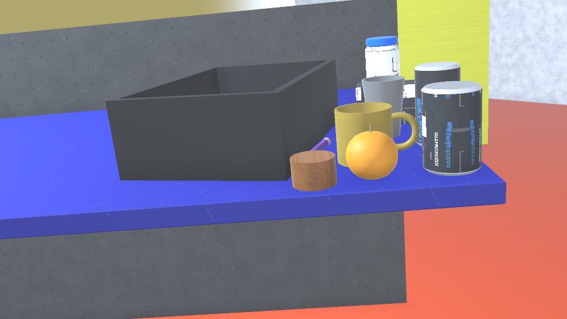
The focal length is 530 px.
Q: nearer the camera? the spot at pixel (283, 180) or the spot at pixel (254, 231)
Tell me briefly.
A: Pretty sure it's the spot at pixel (283, 180).
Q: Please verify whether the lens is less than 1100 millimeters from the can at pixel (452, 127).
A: yep
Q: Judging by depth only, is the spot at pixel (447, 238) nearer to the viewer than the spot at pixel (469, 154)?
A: nope
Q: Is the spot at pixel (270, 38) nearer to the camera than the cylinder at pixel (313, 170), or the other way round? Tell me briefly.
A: The cylinder at pixel (313, 170).
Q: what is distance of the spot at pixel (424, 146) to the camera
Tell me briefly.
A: I'd say 681 millimeters.
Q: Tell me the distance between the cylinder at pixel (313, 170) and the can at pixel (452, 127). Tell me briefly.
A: They're about 178 millimeters apart.
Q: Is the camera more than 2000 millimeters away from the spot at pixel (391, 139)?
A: nope
